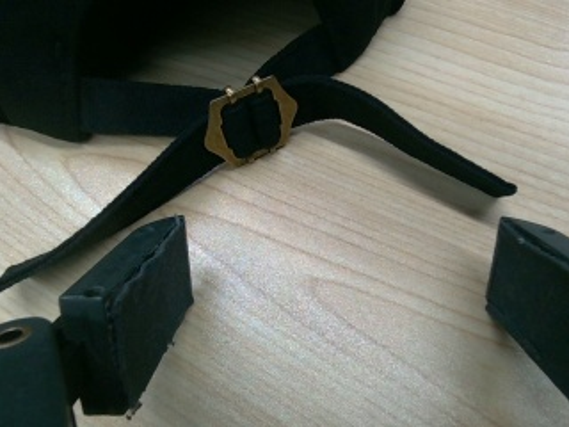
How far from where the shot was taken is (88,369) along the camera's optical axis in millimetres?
62

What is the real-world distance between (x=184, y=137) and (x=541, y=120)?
0.385 ft

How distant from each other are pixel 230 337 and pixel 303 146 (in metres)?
0.063

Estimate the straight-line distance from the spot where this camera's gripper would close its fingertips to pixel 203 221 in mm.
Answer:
39

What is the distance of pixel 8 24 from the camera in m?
0.106

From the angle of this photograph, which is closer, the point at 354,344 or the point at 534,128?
the point at 354,344

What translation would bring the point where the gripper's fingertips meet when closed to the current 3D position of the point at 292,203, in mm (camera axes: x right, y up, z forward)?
(-12, 9, 4)

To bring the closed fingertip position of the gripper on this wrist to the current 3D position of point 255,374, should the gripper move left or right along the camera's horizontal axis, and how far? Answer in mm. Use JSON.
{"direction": "left", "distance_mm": 22}

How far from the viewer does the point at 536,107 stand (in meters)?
0.130

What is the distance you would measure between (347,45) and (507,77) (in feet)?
0.198

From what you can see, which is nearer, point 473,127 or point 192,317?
point 192,317

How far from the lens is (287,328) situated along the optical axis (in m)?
0.098

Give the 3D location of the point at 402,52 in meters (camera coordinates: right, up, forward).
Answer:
(0.046, 0.062, 0.146)

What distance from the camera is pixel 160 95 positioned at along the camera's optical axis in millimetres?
106

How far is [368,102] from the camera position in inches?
3.85

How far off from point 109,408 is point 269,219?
6.3 cm

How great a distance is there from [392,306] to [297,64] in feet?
0.261

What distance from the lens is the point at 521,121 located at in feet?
0.416

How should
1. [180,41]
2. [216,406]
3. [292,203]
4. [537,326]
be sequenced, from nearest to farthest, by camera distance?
1. [537,326]
2. [216,406]
3. [292,203]
4. [180,41]

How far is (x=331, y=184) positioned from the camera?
0.119 meters

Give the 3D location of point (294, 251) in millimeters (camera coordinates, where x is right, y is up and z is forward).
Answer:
(3, -11, 108)

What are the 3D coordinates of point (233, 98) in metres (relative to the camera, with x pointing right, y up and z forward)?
(-0.012, 0.028, 0.096)

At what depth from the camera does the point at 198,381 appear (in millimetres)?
93

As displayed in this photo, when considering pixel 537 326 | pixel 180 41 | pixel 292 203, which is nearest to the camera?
pixel 537 326

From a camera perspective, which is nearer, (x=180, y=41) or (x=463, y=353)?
(x=463, y=353)

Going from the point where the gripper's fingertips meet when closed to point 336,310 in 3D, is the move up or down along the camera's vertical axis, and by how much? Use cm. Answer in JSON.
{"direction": "down", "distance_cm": 1.9}
